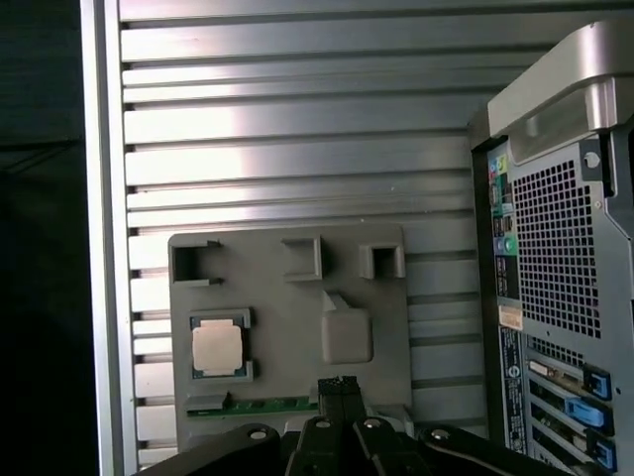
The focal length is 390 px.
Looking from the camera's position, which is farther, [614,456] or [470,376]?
[470,376]

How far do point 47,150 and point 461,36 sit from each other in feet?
3.714

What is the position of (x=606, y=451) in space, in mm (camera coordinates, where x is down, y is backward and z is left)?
(124, -230, -172)

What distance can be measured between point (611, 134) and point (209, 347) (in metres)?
0.329

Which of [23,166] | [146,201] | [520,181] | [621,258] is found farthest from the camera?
[23,166]

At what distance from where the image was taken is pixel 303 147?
376 millimetres

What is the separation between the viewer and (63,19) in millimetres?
1233

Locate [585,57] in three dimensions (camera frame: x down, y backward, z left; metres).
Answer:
(-0.102, -0.214, -0.149)

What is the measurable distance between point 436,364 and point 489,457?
0.289m

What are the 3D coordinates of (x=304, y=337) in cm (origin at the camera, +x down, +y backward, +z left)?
(8.8, -36.4, 1.0)

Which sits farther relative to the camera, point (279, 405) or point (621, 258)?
point (279, 405)

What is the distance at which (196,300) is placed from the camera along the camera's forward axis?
363mm

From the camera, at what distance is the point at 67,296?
3.947 ft

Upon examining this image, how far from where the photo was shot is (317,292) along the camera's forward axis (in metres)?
0.365

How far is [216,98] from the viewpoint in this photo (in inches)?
14.80

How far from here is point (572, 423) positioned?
27.1cm

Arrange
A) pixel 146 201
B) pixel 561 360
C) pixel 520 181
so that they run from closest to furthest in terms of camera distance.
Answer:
pixel 561 360, pixel 520 181, pixel 146 201

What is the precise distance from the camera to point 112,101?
0.374 m

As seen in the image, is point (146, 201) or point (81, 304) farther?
point (81, 304)

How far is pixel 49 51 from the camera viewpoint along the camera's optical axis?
1.229 meters

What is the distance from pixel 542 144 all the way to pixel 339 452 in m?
0.269

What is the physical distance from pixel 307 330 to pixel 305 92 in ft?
0.741

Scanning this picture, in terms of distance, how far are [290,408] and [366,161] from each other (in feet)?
0.771
